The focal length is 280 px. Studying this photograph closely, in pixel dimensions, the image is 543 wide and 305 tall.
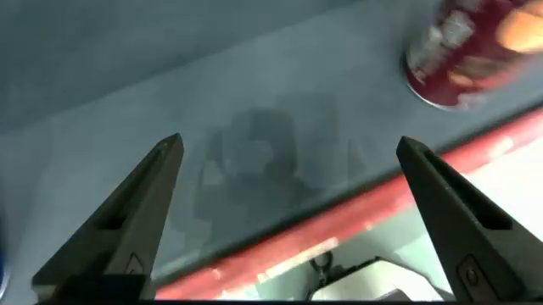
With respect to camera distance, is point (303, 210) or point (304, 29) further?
point (304, 29)

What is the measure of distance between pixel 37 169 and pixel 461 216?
244 millimetres

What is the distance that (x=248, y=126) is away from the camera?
19.8 centimetres

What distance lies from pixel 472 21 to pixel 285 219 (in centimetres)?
15.2

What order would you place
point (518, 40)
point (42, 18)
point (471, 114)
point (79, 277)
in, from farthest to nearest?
point (42, 18), point (471, 114), point (518, 40), point (79, 277)

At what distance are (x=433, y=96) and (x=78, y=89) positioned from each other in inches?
10.27

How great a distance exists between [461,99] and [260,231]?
16.2 centimetres

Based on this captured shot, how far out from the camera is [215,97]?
0.206m

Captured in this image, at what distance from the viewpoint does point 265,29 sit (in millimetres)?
226

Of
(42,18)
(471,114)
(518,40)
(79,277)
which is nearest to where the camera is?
(79,277)

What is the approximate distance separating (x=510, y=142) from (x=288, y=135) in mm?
157

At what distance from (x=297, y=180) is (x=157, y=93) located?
0.123 metres

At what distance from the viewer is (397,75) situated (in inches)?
8.23

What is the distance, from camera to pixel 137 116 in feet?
0.665

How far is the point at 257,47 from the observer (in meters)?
0.220

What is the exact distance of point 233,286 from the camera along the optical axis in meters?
0.172

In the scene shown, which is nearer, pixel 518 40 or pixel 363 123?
pixel 518 40

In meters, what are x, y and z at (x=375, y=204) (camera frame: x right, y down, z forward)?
(0.068, 0.031, 0.184)

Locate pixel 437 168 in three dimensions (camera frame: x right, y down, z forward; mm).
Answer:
(62, 4, 104)

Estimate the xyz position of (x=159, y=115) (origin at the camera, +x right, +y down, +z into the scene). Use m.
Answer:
(-0.081, -0.031, 0.203)

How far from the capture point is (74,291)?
0.205 feet

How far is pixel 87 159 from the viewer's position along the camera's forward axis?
19.3 cm

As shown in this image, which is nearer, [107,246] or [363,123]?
[107,246]
